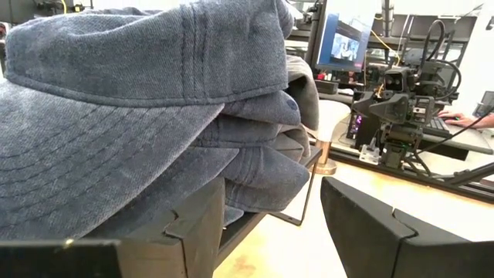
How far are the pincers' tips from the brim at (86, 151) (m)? 0.08 m
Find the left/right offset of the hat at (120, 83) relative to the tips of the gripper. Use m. left by 0.07 m
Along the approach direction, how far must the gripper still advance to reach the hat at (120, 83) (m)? 0.02 m
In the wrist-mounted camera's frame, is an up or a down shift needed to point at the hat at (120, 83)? up
